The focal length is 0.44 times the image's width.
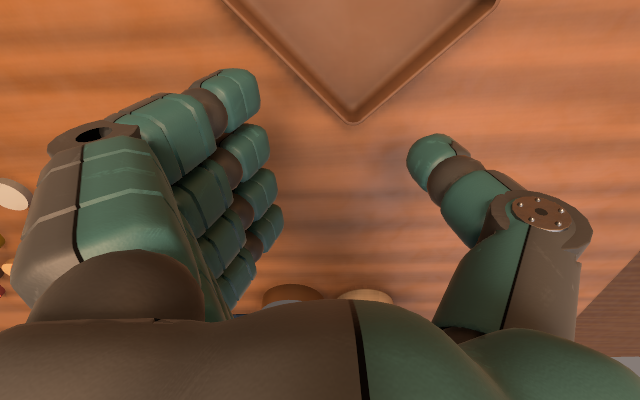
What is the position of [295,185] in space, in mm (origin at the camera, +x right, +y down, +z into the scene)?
(-24, -14, 292)

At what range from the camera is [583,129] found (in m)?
0.250

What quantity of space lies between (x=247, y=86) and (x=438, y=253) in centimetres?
30.5

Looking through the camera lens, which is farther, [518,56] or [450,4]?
[518,56]

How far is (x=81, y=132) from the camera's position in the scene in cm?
9.1

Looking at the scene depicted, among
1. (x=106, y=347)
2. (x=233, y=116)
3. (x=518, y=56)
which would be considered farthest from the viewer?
(x=518, y=56)

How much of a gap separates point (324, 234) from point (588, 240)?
0.255 metres

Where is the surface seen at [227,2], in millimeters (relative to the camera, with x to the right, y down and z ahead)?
(-55, -116, 174)

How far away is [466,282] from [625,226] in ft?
1.213

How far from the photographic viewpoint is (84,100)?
0.239 m

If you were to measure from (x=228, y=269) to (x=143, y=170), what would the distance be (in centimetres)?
9.3

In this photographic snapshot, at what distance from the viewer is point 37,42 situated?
0.212 m

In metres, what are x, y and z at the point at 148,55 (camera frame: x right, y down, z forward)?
(-0.126, -0.106, 0.217)

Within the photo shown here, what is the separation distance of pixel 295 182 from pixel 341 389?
0.267 metres

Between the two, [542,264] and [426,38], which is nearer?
[542,264]

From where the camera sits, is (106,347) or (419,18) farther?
(419,18)

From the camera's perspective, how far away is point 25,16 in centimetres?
20.2

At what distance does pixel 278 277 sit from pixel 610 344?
281.6 cm

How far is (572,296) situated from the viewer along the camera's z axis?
0.086m

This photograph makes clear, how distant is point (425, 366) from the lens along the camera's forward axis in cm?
2.9

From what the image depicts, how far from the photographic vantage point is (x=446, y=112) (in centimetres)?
24.2

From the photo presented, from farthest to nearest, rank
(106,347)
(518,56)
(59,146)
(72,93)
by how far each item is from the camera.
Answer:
(72,93) → (518,56) → (59,146) → (106,347)

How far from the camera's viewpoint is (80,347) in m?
0.035
